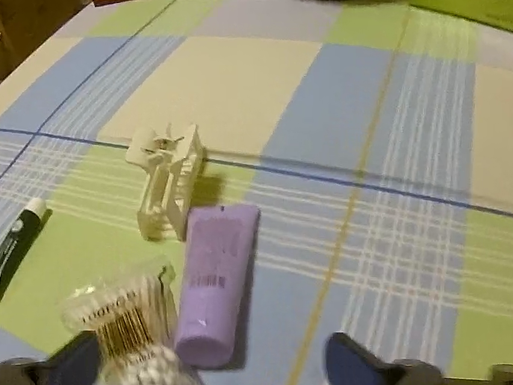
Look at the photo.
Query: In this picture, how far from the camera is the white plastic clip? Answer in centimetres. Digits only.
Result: 27.4
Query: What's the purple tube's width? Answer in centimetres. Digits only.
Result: 3.1
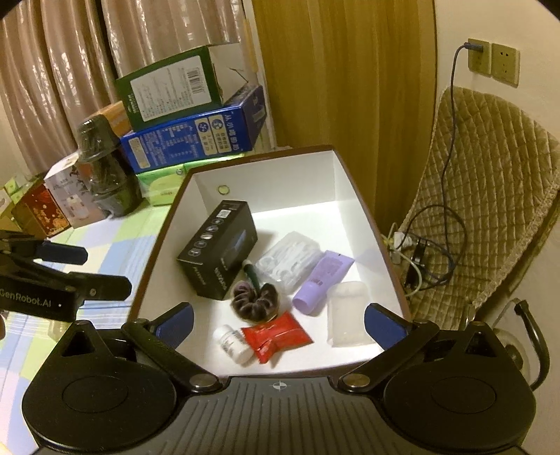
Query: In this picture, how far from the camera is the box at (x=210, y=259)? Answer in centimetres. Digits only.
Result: 31.5
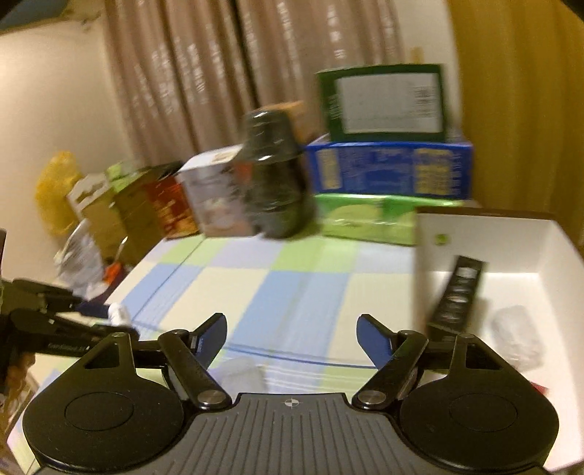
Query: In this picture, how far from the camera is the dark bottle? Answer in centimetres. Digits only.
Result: 50.2
